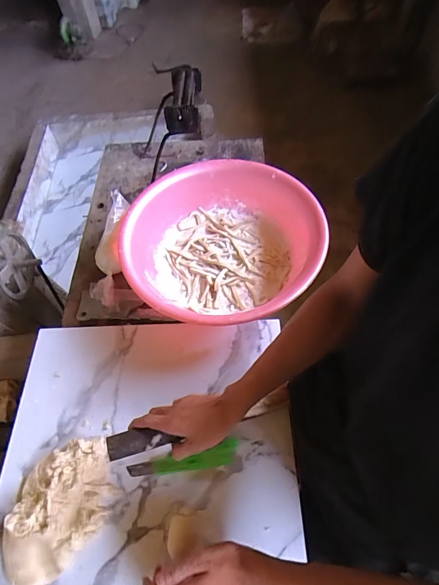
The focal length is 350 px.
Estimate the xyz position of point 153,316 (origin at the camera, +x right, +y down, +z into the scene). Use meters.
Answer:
(-0.137, 0.049, 0.744)

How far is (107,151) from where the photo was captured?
1054mm

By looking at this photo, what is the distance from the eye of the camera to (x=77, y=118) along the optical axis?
2.235m

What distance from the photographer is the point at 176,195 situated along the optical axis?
84.2 cm

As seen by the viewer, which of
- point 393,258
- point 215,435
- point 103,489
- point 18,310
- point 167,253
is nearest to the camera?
point 393,258

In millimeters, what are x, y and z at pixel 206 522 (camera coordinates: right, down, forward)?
(-20, 342, 545)

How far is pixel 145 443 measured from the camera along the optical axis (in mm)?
538

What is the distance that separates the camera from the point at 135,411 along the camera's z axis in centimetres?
65.4

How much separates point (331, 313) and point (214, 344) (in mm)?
299

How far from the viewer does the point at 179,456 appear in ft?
1.764

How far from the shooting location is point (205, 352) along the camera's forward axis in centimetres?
70.6

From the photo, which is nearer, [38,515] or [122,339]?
[38,515]

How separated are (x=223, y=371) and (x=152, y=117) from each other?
210.4cm

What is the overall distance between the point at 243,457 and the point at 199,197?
0.581 meters

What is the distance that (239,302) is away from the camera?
758 mm

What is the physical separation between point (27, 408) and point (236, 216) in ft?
2.011

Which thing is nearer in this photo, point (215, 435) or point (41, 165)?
point (215, 435)

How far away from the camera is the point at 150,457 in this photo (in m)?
0.619

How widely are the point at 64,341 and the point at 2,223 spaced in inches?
24.76

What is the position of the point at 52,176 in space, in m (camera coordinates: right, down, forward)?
(-1.083, -0.754, 2.276)

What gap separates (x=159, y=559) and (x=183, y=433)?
199mm

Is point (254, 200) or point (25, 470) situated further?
point (254, 200)

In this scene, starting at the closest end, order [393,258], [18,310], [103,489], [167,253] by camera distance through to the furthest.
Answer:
[393,258] → [103,489] → [167,253] → [18,310]
